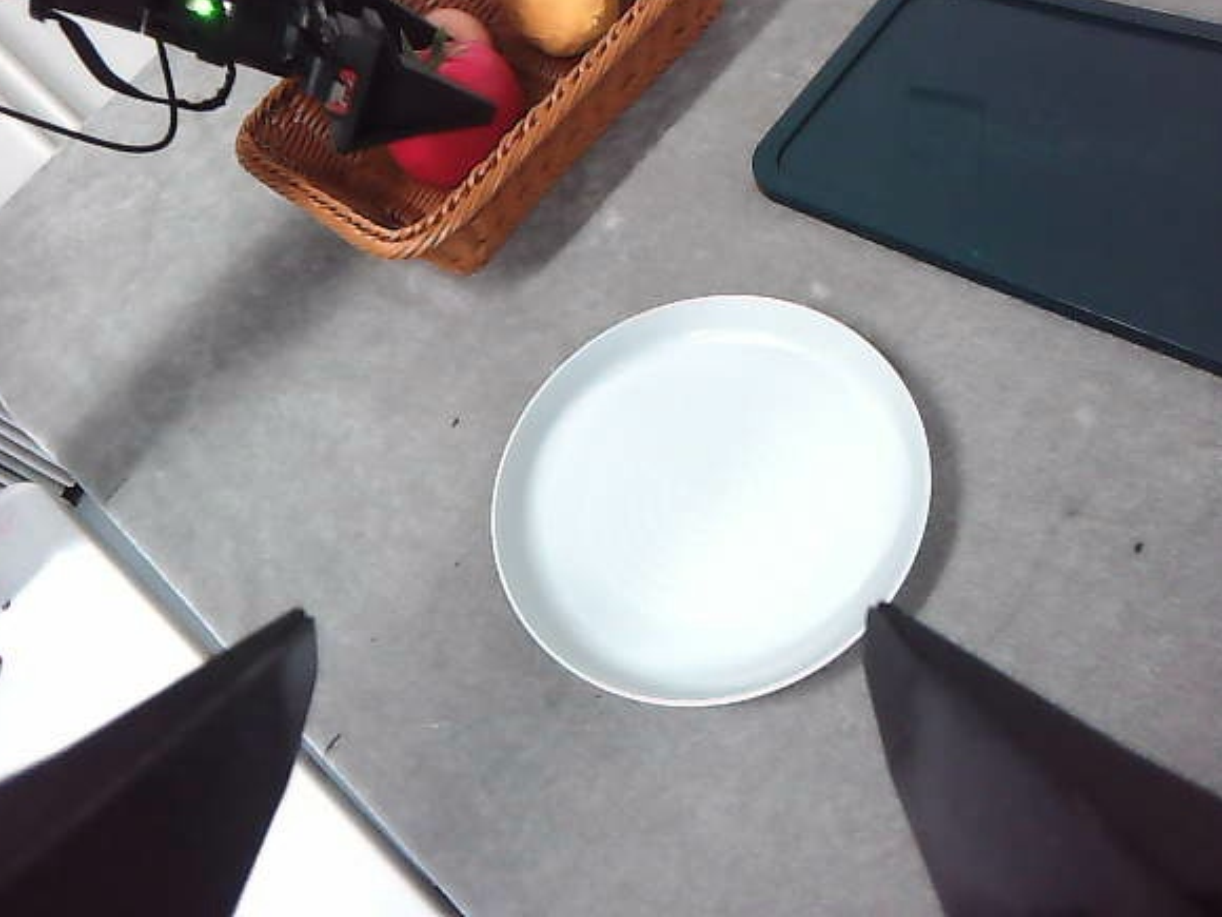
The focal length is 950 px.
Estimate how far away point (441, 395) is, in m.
0.490
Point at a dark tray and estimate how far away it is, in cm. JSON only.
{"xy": [1043, 142], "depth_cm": 43.3}
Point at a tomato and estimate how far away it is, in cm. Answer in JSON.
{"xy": [439, 159], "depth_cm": 52.1}
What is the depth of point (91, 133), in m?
0.746
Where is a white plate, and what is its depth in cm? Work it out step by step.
Pixel: (711, 490)
Opposite edges: (571, 672), (845, 329)
Apparent size = √((845 - 571)² + (672 - 329)²) = 439 px
Physical size ≈ 18.3 cm
Depth = focal length × physical size / apparent size = 950 × 18.3 / 439 = 39.6 cm
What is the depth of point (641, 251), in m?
0.490
